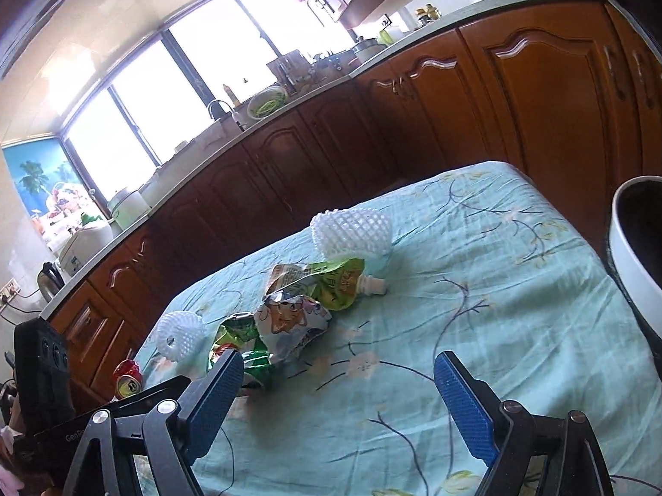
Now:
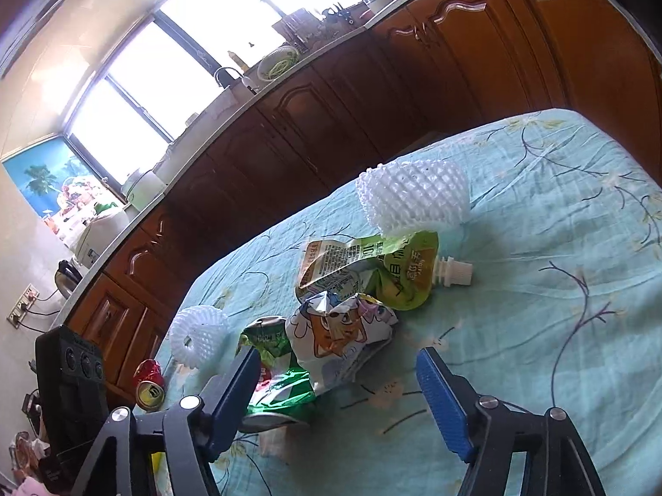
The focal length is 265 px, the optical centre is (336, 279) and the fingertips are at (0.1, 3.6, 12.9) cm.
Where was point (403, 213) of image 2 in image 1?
[338, 244]
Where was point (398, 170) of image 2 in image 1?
[338, 215]
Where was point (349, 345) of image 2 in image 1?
[295, 327]
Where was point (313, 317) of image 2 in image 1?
[272, 306]
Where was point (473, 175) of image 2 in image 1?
[404, 219]
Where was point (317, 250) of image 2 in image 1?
[280, 270]
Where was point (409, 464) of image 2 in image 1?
[333, 410]
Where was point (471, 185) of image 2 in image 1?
[400, 227]
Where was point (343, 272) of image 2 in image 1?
[296, 285]
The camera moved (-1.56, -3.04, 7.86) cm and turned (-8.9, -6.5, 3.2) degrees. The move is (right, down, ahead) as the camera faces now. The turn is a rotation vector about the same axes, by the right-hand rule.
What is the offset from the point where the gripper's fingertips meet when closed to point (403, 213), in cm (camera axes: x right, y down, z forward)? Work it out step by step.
Same point in image 1: (338, 244)
Lens distortion: too large to triangulate
Depth ~ 16.2 cm
Right of the camera ~ 4.3 cm
Down from the camera ~ -4.3 cm
From the fingertips = (right, down, depth) - fingertips = (4.3, -4.3, 16.2) - (0.1, 3.6, 12.9) = (4.2, -7.9, 3.3) cm
Between the fingers? no
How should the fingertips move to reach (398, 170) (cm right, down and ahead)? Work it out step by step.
Same point in image 1: (338, 215)
Lens distortion: too large to triangulate
Depth ~ 16.1 cm
Right of the camera ~ 4.1 cm
Down from the camera ~ -7.2 cm
From the fingertips = (right, down, depth) - fingertips = (4.1, -7.2, 16.1) - (0.1, 3.6, 12.9) = (4.0, -10.8, 3.2) cm
Between the fingers? no
